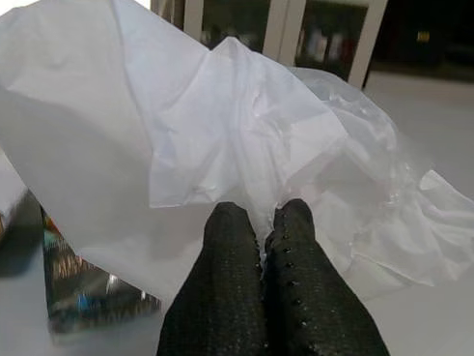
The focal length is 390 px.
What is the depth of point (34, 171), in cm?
12.1
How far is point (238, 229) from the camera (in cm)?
8.0
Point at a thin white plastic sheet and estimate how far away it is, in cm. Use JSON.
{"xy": [130, 126], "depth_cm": 10.8}
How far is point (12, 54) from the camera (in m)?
0.112
